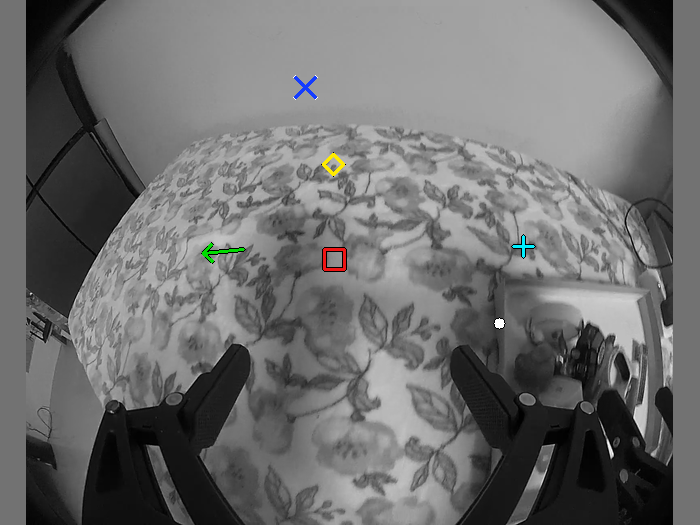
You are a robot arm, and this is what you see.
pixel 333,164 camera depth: 38 cm
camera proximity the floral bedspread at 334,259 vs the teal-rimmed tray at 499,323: the teal-rimmed tray
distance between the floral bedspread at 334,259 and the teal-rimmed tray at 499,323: 19 cm
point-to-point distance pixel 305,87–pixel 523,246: 51 cm
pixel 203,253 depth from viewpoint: 32 cm
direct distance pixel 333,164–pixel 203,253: 25 cm
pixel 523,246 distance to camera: 25 cm
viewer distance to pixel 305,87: 41 cm
